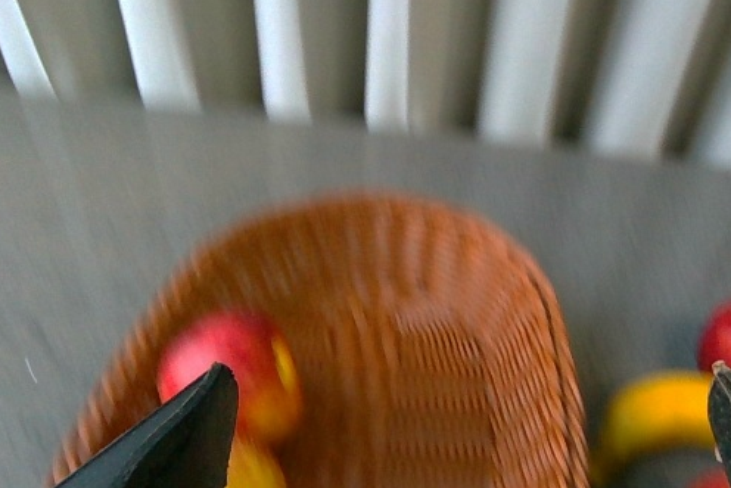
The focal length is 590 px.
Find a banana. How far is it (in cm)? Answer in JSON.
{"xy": [658, 415], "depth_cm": 31.0}
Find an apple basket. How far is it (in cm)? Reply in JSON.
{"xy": [435, 460], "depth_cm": 29.6}
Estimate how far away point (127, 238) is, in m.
0.423
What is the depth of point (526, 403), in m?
0.284
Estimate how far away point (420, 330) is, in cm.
35.7
